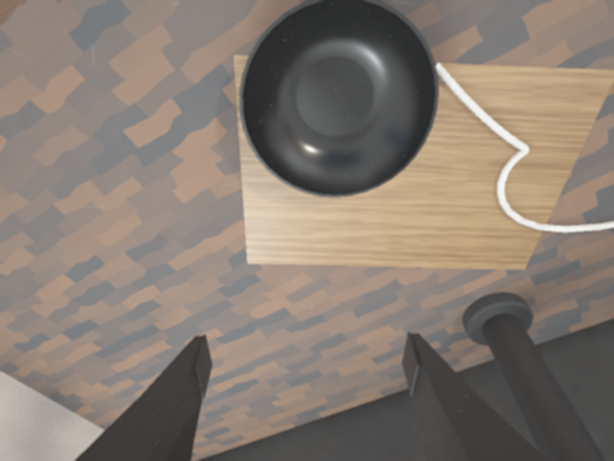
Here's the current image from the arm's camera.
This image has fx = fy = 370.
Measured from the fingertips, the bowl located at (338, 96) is 28 cm away.
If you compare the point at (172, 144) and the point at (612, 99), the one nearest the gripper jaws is the point at (172, 144).
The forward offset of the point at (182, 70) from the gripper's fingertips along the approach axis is 28 cm.
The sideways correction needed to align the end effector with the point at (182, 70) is 11 cm left.
